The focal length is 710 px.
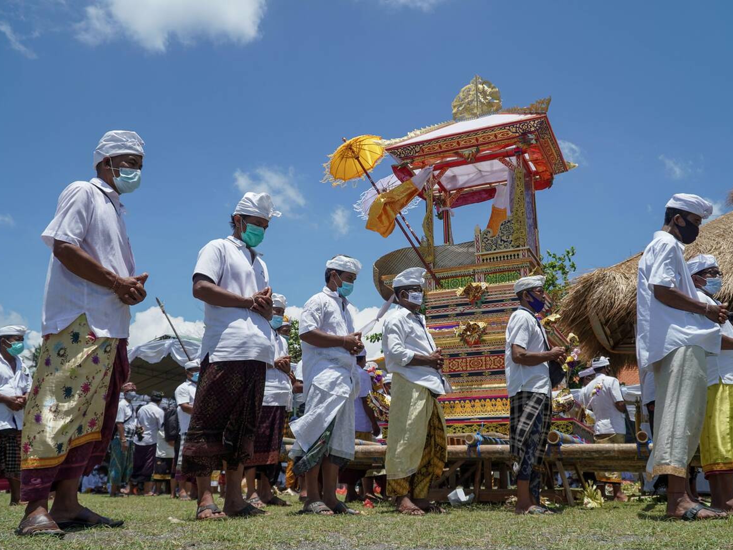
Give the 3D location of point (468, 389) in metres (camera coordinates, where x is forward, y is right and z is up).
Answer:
(9.01, 1.30, -1.46)

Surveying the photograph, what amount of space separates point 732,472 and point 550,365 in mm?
1559

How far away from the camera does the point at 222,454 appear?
4372mm

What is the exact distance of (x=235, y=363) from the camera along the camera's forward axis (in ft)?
14.4

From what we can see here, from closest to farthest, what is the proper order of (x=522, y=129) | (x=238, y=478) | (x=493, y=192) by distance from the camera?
(x=238, y=478), (x=522, y=129), (x=493, y=192)

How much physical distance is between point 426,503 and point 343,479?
1889mm

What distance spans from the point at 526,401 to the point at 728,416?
139cm

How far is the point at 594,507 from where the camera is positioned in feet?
19.8

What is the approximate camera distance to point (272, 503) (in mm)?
6638

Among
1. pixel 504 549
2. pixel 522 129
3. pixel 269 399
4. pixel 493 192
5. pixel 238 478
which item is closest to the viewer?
pixel 504 549

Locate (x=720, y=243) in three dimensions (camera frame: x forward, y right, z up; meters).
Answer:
(11.76, 5.91, 0.53)

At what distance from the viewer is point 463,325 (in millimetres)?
9530

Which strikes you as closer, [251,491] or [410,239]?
[251,491]

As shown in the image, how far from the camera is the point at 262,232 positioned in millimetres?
4827

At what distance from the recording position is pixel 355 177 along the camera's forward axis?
11582mm

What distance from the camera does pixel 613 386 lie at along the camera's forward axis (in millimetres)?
9580

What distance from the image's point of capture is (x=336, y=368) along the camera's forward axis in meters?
5.33

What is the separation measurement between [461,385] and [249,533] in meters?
5.93

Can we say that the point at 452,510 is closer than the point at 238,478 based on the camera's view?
No

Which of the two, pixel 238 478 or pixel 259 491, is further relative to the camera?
pixel 259 491

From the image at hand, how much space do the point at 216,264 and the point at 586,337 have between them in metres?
9.66

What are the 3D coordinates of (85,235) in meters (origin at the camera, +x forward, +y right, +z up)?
(3.84, -1.51, 0.21)

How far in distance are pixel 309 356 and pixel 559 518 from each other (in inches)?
84.0
